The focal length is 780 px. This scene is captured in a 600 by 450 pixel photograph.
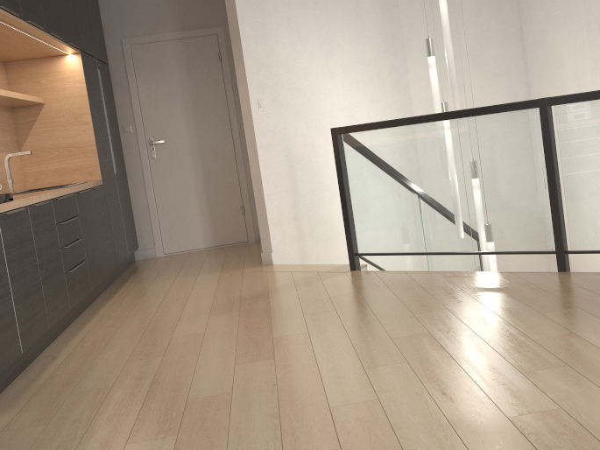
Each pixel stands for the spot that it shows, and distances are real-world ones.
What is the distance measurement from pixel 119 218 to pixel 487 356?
4.53 metres

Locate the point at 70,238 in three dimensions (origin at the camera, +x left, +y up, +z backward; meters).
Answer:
(1.48, -0.09, -5.15)

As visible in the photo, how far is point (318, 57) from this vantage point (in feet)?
21.9

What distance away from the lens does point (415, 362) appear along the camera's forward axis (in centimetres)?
317

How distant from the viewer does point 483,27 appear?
25.2ft

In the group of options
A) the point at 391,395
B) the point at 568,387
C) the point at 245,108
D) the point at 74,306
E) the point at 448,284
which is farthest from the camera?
the point at 245,108

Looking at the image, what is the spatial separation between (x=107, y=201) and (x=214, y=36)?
208 centimetres

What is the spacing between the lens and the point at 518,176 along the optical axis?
177 inches

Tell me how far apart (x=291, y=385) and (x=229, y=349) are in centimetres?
76

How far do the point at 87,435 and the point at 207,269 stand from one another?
357 centimetres

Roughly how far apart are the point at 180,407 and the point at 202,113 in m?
4.90

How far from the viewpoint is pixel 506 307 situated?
3.79 metres

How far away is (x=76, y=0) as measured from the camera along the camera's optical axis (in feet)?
21.1

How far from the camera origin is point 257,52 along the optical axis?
6131 millimetres

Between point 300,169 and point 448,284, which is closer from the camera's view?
point 448,284

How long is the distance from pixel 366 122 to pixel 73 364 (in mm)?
3959

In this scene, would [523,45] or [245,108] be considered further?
[523,45]

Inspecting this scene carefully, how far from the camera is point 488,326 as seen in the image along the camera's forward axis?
3.51m

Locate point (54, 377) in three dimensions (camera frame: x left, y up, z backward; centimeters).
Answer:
(116, -73, -382)

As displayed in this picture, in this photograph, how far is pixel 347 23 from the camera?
22.9ft

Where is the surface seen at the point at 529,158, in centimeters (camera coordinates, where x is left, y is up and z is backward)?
(-133, 39, -441)

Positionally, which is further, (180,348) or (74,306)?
(74,306)

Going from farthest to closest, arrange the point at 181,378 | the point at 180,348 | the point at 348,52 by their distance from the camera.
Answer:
the point at 348,52 > the point at 180,348 > the point at 181,378
